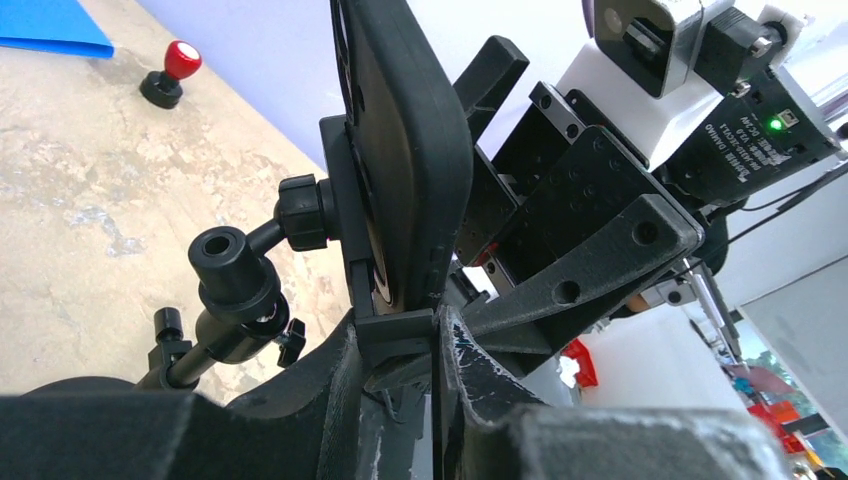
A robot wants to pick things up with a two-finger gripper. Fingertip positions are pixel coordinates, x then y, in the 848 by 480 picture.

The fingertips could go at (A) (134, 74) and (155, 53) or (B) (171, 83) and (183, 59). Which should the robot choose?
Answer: B

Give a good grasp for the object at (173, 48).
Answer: [[149, 49], [199, 87]]

